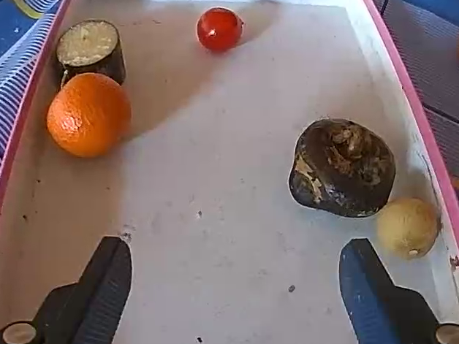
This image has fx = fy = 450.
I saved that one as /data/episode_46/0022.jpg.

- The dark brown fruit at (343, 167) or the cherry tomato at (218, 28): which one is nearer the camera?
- the dark brown fruit
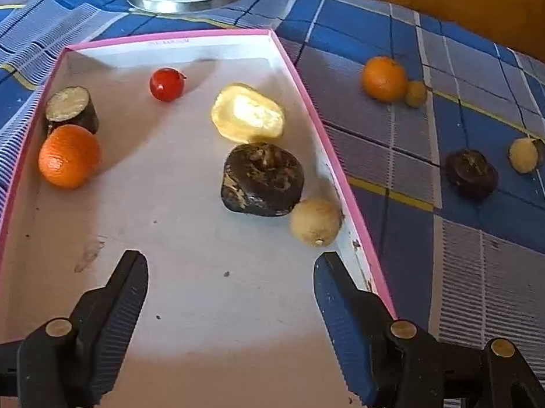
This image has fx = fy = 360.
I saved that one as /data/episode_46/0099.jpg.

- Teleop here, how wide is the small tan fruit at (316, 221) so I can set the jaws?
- 28 millimetres
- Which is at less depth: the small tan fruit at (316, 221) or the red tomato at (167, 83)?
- the small tan fruit
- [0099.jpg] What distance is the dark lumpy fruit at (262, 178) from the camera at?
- 195 millimetres
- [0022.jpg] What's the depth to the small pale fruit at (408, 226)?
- 170 millimetres
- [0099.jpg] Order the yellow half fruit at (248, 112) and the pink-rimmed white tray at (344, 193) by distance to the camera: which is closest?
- the pink-rimmed white tray
